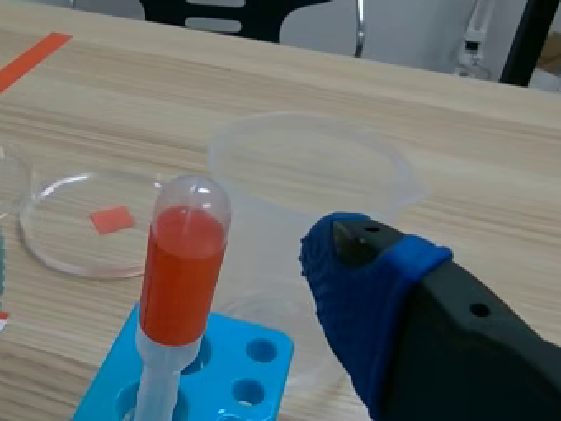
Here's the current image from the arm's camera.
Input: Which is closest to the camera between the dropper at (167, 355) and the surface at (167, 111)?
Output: The dropper at (167, 355).
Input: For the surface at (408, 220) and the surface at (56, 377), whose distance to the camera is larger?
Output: The surface at (408, 220).
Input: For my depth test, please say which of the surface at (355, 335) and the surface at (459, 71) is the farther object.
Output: The surface at (459, 71).
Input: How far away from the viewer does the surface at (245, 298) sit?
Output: About 0.244 m.
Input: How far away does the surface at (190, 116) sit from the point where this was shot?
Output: About 0.454 m.
